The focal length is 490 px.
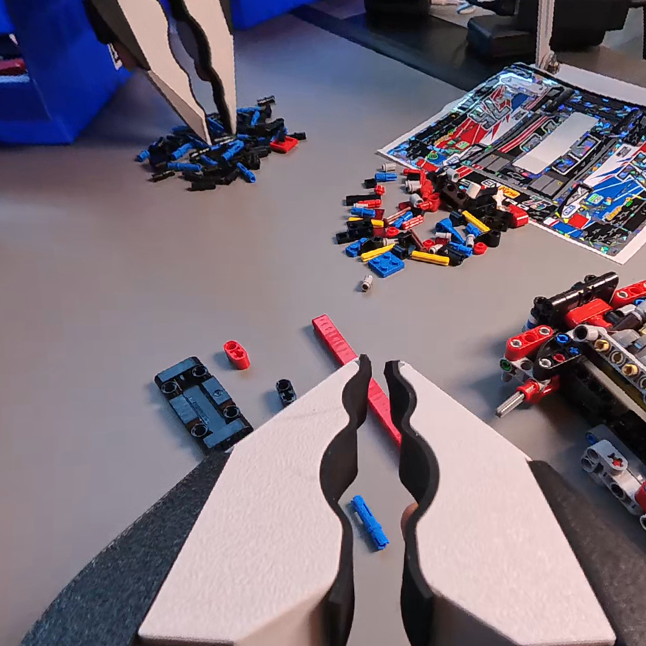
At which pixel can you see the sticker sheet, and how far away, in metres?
[557,149], 0.373 metres

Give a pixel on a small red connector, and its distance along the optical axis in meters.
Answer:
(236, 354), 0.257 meters

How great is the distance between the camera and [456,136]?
0.41 m

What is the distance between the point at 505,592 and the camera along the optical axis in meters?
0.06

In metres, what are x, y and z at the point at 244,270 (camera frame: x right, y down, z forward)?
(-0.045, -0.028, 0.317)

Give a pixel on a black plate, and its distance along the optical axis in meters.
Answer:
(201,403), 0.239 meters

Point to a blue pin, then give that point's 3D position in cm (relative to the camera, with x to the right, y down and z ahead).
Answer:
(370, 521), at (1.9, 7.9, 18.0)

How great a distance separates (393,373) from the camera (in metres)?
0.12

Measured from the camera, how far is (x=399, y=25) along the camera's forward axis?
61.4 cm

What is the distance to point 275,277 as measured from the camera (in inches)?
12.12

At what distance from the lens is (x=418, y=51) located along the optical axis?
21.73 inches

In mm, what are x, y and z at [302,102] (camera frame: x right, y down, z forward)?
(-12, -189, 486)

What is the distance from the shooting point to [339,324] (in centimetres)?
27.2

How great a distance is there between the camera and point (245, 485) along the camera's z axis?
87 millimetres

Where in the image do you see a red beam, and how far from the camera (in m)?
(336, 341), 0.252 m
